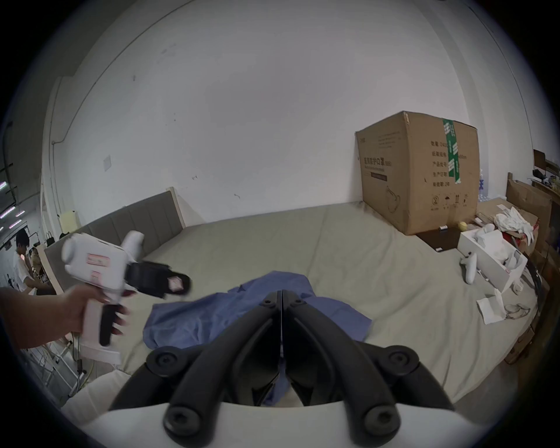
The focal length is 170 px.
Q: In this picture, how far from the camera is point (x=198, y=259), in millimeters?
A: Somewhere near 697 mm.
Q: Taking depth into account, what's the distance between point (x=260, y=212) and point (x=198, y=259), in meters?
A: 0.639 m
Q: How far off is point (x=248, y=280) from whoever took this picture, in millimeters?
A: Looks like 500 mm.
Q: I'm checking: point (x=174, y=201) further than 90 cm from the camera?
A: yes
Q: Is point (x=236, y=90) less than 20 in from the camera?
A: no
